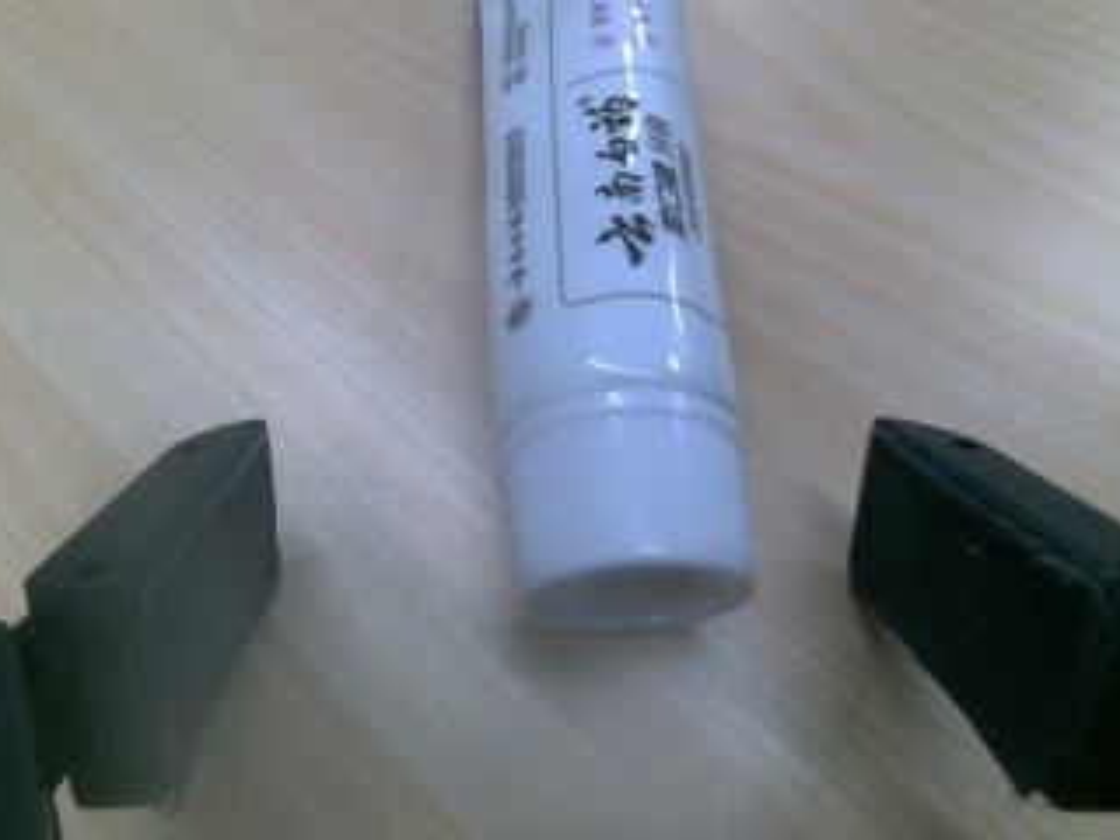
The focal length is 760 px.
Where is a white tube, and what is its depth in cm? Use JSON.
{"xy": [614, 372], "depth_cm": 8.6}
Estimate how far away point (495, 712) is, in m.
0.10
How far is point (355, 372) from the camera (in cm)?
12.0
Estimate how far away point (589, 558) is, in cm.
7.8
